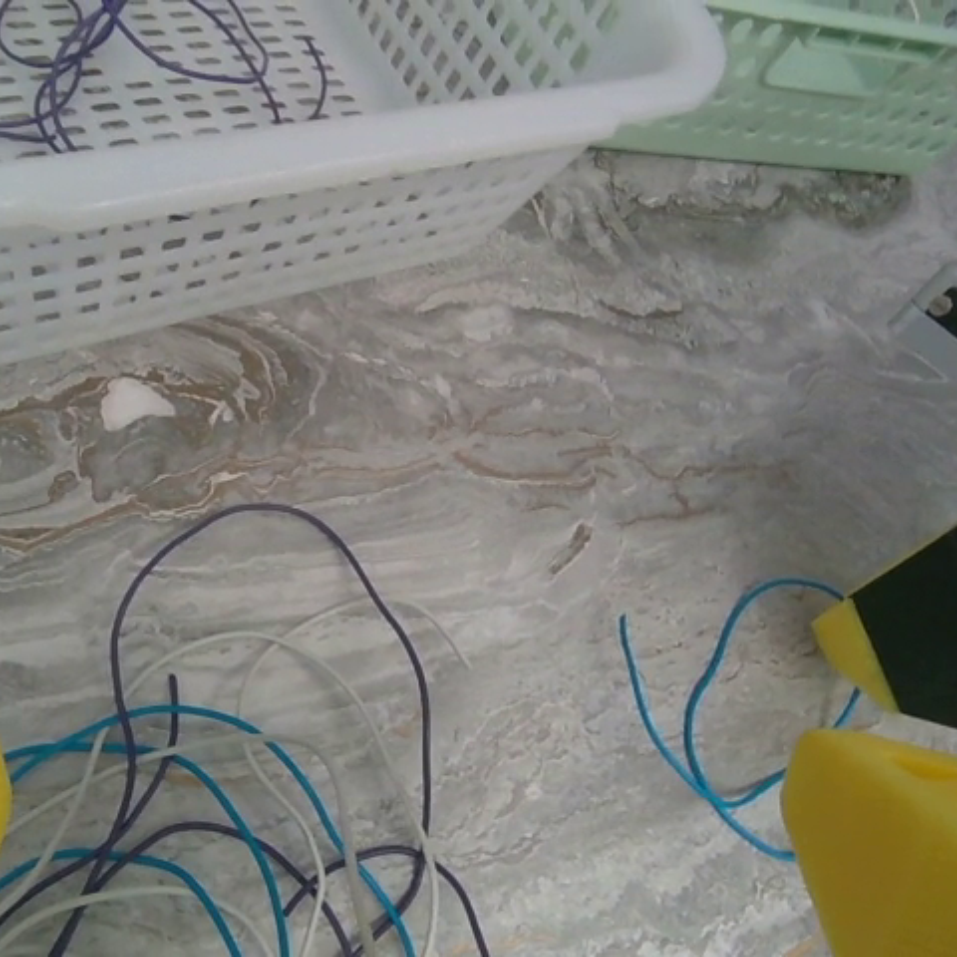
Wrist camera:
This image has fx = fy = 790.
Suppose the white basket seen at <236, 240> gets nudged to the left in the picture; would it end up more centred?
No.
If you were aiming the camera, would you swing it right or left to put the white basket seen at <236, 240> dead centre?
Left.
